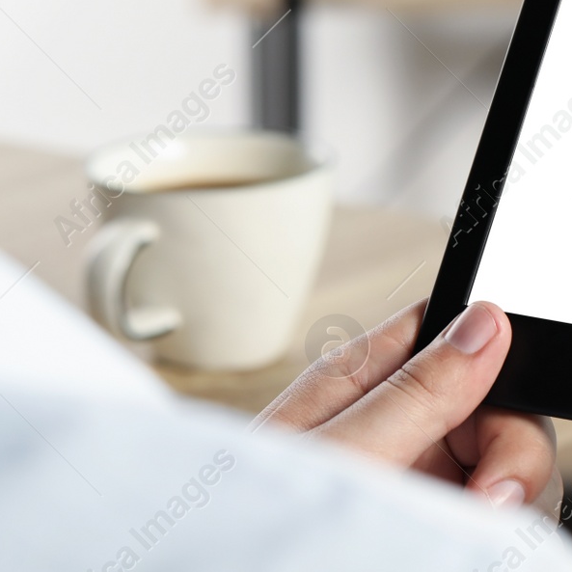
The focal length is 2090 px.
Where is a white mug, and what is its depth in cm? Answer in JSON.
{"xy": [206, 243], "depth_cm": 77.0}
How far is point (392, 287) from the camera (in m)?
0.844
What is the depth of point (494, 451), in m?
0.658
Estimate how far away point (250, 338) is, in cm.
78.2
